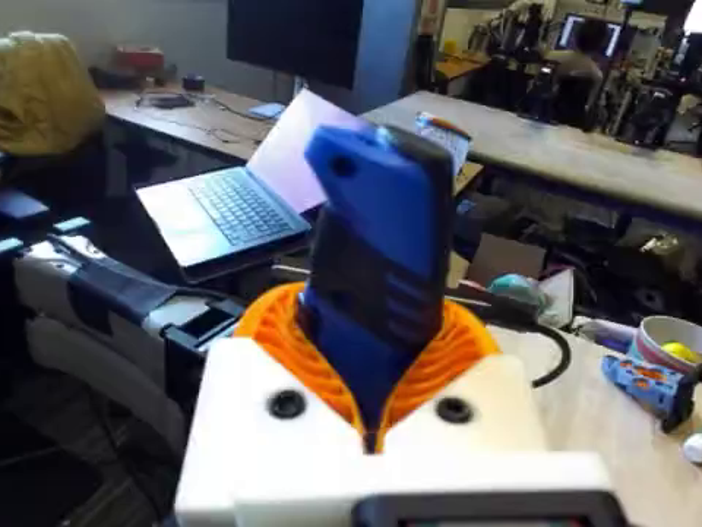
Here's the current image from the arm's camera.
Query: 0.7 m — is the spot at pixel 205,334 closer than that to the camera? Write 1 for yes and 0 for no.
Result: 1
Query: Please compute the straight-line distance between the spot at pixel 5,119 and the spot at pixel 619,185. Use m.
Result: about 1.96 m
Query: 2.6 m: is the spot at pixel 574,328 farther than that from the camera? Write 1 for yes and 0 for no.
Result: 0
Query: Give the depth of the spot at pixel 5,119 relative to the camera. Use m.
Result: about 1.40 m
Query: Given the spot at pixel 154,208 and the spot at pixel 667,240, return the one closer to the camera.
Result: the spot at pixel 154,208
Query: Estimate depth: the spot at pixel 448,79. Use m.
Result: about 3.54 m
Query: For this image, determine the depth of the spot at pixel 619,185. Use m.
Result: about 1.93 m
